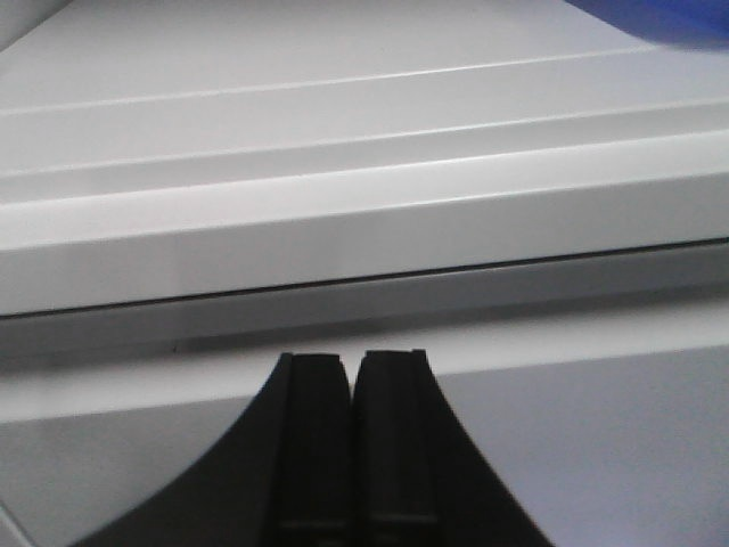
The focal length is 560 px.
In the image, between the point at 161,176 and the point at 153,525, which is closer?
the point at 153,525

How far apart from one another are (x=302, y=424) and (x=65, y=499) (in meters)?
0.18

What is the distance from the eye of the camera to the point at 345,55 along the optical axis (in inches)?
10.04

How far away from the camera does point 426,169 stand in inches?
6.77

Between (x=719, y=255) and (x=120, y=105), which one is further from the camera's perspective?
(x=120, y=105)

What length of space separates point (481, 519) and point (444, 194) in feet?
0.35

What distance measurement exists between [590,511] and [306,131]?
204mm

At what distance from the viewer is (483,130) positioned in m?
0.18

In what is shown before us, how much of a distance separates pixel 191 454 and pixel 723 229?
7.74 inches

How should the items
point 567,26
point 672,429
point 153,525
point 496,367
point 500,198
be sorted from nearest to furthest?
point 153,525 → point 500,198 → point 496,367 → point 672,429 → point 567,26

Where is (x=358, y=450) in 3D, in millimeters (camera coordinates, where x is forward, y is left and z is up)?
(83, -1, -30)

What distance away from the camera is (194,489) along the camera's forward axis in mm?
71

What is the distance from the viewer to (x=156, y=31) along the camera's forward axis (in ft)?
1.03

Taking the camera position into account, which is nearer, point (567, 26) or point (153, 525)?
point (153, 525)

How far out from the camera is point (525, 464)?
0.743 feet

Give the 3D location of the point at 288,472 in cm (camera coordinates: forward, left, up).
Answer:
(7.8, 0.9, -3.1)

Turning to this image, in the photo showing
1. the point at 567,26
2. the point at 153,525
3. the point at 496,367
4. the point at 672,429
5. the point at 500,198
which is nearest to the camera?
the point at 153,525

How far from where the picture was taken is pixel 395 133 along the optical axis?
18.6 centimetres

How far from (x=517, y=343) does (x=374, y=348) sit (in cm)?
5.1

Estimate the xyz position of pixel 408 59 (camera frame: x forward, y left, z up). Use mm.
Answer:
(243, -24, 81)

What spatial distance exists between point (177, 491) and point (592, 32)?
25.5 cm

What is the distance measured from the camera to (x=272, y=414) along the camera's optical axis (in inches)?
3.49

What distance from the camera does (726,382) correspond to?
0.679ft
